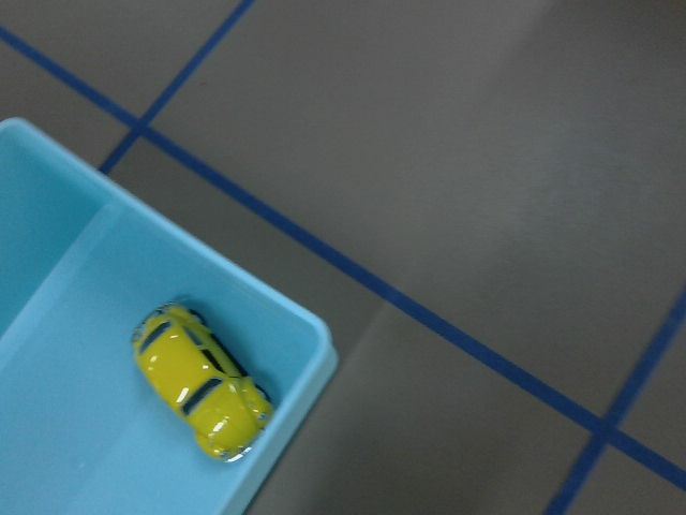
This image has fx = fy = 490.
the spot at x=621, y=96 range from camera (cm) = 36.1
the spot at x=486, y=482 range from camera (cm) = 31.7
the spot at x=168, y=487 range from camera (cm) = 32.9
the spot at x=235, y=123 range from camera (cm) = 38.9
